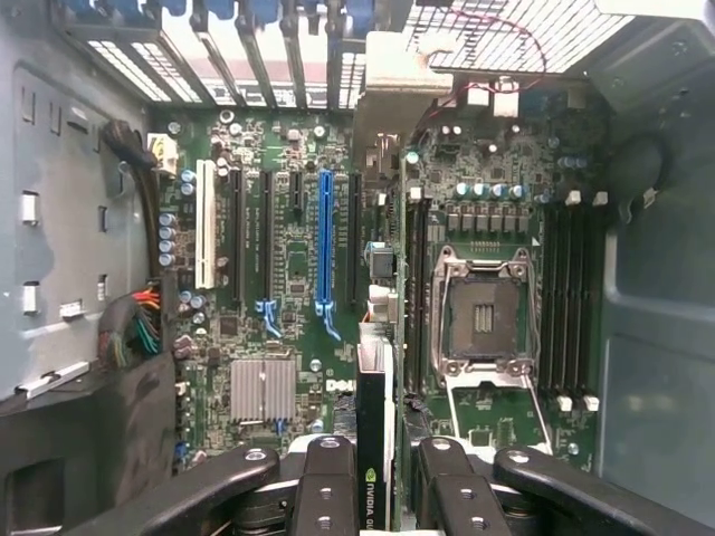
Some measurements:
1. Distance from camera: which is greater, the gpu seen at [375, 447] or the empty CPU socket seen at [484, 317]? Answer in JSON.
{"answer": "empty CPU socket"}
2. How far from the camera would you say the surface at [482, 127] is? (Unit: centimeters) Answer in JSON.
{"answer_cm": 31.5}
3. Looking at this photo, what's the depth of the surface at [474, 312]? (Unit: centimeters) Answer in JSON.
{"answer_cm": 31.9}
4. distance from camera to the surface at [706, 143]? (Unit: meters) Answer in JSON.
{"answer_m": 0.240}
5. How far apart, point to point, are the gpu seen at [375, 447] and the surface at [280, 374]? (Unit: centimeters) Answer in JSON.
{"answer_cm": 19.9}
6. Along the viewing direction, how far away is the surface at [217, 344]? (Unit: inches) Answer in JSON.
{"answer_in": 12.2}
